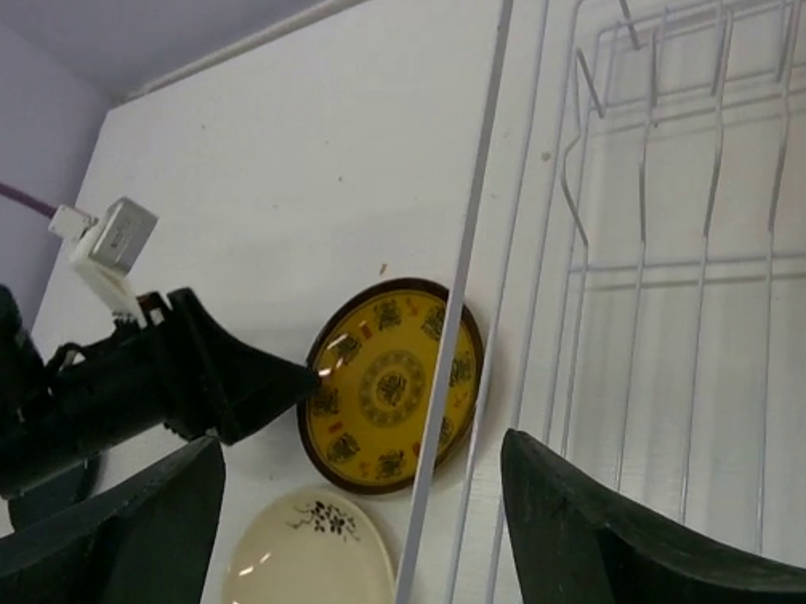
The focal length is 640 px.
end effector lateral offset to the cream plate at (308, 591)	Left by 45 mm.
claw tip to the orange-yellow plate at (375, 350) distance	306 mm.
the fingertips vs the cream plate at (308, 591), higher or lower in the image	Higher.
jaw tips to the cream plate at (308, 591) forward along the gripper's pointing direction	73 mm.
